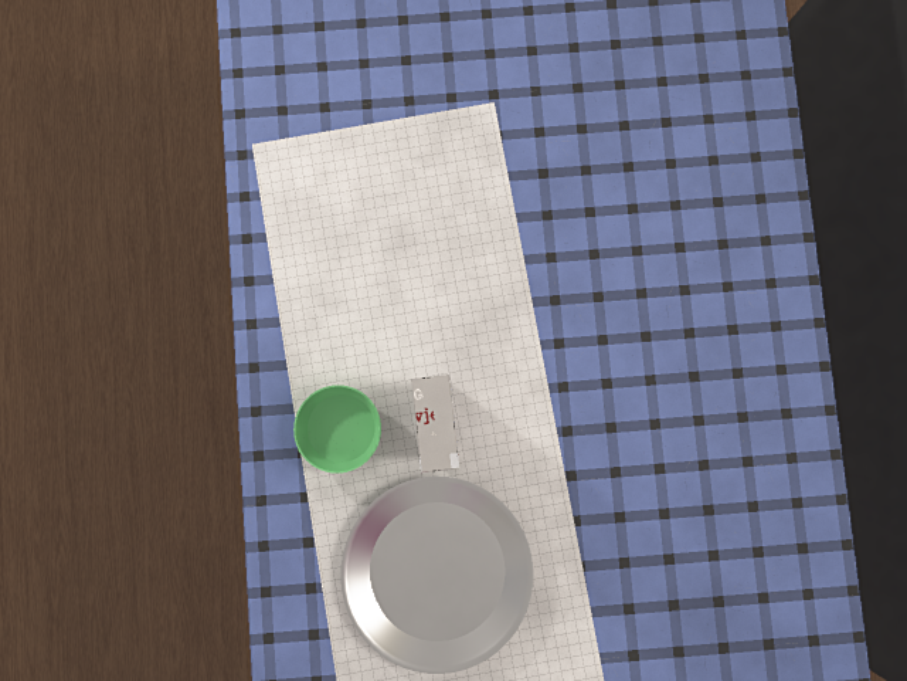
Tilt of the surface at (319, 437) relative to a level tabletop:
0 degrees
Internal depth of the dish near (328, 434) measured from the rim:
2 cm
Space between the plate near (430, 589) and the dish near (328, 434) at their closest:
3 cm
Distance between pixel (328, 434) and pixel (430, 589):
16 cm
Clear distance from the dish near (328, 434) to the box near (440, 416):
4 cm
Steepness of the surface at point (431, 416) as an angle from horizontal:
0 degrees
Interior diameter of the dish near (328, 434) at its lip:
7 cm
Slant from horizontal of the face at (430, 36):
0 degrees
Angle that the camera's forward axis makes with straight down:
5 degrees
